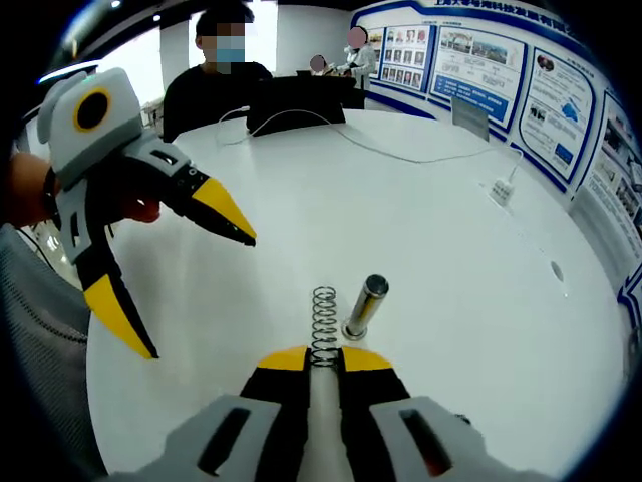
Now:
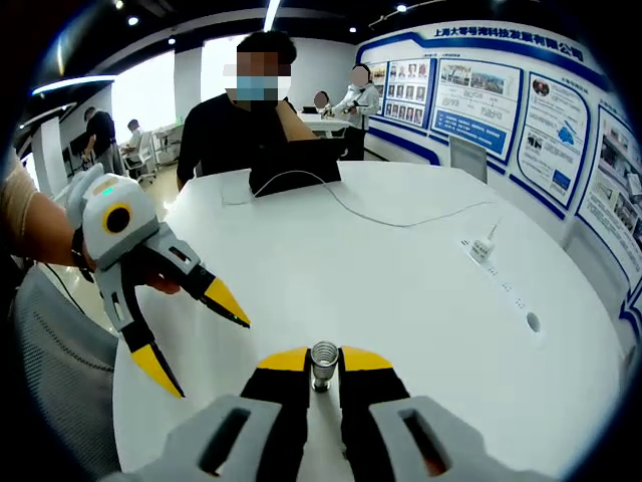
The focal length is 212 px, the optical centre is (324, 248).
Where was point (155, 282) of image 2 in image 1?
[134, 211]
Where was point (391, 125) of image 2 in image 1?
[388, 88]
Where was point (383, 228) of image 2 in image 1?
[398, 161]
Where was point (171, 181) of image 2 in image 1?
hidden
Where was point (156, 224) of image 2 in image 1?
[139, 127]
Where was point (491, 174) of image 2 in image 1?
[492, 140]
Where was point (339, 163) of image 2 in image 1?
[343, 108]
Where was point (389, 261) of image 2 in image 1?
[411, 190]
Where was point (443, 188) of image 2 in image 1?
[451, 138]
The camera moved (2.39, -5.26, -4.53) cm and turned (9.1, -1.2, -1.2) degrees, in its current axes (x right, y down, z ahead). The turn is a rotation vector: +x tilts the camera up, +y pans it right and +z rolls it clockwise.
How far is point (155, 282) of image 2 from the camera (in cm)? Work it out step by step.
Match in image 1: (134, 211)
Lens distortion: too large to triangulate
Depth by eye ~ 16.8 cm
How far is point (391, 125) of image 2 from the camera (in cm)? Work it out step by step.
Match in image 1: (388, 88)
Lens distortion: too large to triangulate
Depth by eye ~ 291.4 cm
